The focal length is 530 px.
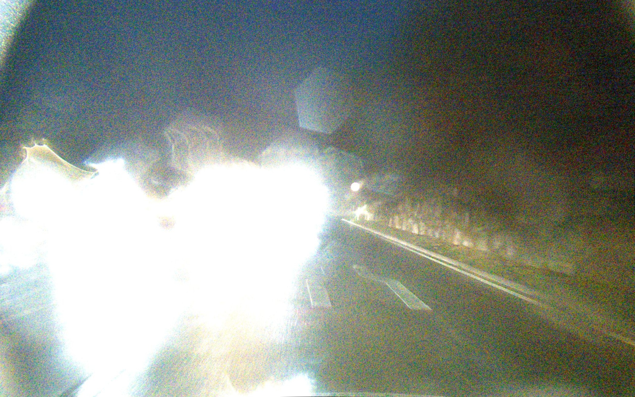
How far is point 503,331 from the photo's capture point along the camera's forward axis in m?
6.65

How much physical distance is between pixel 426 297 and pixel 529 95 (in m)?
17.7

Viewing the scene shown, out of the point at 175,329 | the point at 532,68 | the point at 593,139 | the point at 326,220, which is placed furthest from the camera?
the point at 326,220

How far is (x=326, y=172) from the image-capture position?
133ft

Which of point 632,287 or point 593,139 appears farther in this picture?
point 593,139

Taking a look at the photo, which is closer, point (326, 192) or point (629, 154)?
point (629, 154)

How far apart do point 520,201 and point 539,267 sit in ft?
6.62

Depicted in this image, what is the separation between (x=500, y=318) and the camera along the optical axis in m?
7.28

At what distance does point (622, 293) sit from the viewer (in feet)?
26.3

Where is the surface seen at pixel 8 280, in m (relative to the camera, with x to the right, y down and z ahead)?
(-5.70, 1.47, 9.69)

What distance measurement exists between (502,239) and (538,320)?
618cm

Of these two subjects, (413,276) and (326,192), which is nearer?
(413,276)

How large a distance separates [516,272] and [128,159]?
244ft

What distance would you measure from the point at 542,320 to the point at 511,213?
5.88 meters

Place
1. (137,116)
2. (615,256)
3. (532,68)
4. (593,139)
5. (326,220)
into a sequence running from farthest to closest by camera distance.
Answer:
(137,116)
(326,220)
(532,68)
(593,139)
(615,256)

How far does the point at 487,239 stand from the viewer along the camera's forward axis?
14.2m

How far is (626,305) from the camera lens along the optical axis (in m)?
7.31

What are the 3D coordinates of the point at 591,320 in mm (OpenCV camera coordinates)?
(3621, 1610, 7186)

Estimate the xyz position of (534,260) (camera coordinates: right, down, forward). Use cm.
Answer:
(443, 130, 1116)

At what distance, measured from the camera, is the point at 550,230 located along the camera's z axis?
34.9 ft

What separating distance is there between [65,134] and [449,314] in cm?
4570

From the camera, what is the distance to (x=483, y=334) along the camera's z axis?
21.0 ft

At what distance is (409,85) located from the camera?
38102mm
